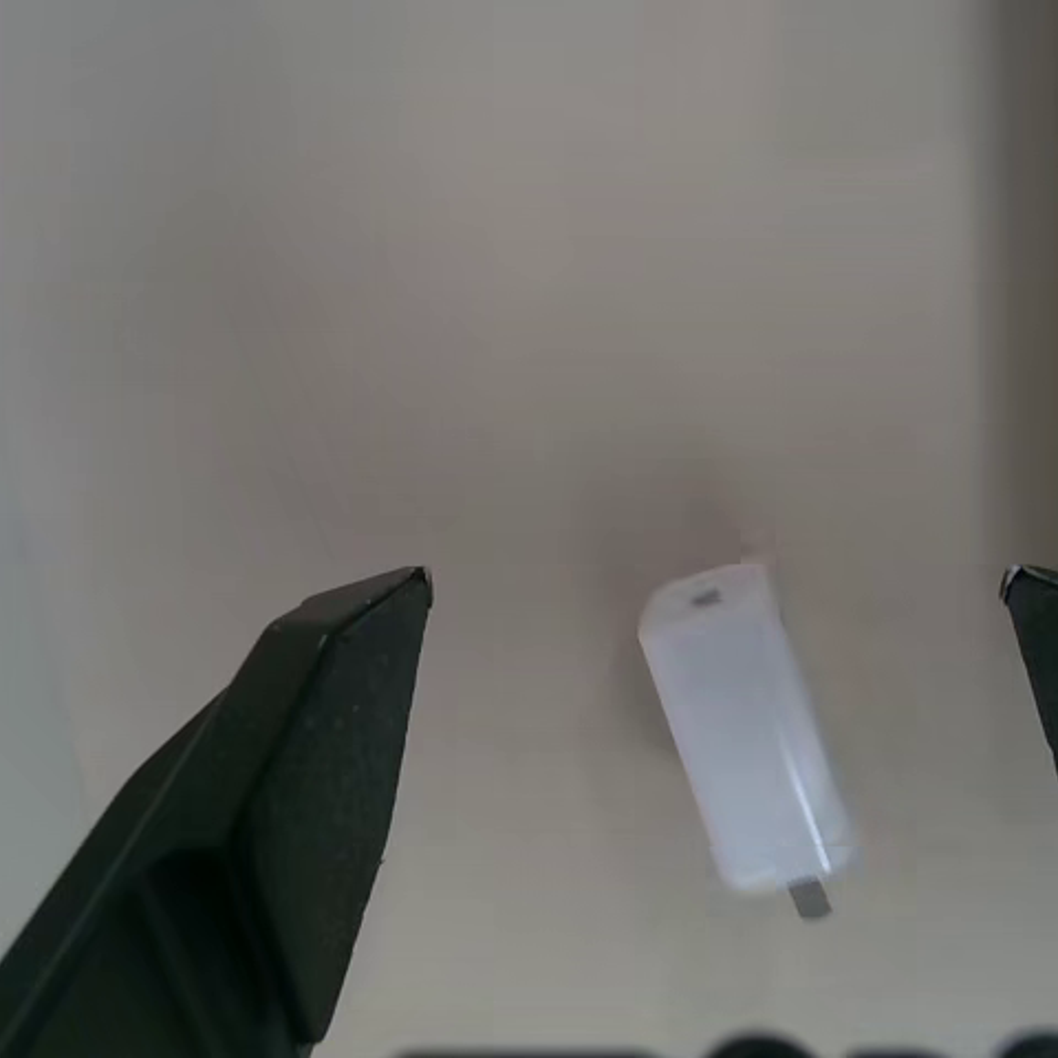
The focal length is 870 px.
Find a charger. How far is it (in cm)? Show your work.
Pixel: (743, 726)
Edges: (684, 768), (816, 725)
Apparent span = sqrt((816 - 684)^2 + (768 - 725)^2) = 139 px
True span ≈ 2.2 cm
Depth = focal length * true span / apparent span = 870 * 2.2 / 139 = 13.8 cm
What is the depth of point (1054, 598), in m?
0.09
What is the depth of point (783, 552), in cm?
15.9
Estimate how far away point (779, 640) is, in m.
0.13
